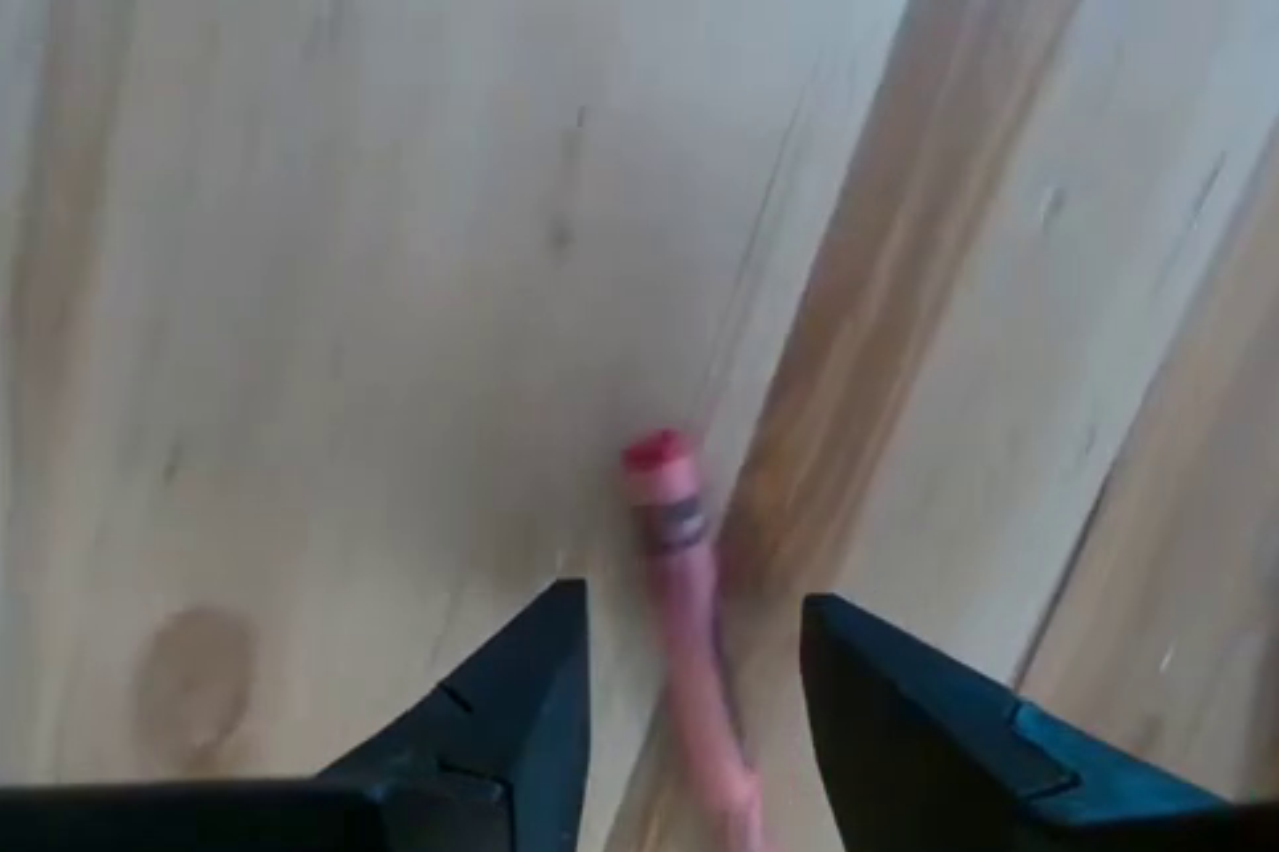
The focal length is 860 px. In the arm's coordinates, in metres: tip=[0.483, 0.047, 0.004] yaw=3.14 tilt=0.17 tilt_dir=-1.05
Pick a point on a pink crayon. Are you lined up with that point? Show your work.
Pink crayon: pixel (663, 480)
Where the gripper would land: (717, 606)
Error right in the image ≈ -0.008 m
Error up in the image ≈ 0.018 m
Image right, in the arm's axes = (cos(yaw), sin(yaw)) = (cos(3.14), sin(3.14)) = (-1.000, 0.002)
Image up, in the arm's axes = (-sin(yaw), cos(yaw)) = (-0.002, -1.000)
Move = error right · image right + error up · image up = -0.008 · (-1.000, 0.002) + 0.018 · (-0.002, -1.000) = (0.008, -0.018) m
Goal = tip + move = (0.483, 0.047) + (0.008, -0.018) = (0.491, 0.029) m
Distance to move = √(0.008² + (-0.018)²) = 0.01970 m
Lined up (within 0.02 m)? 0.01970 < 0.02, so yes
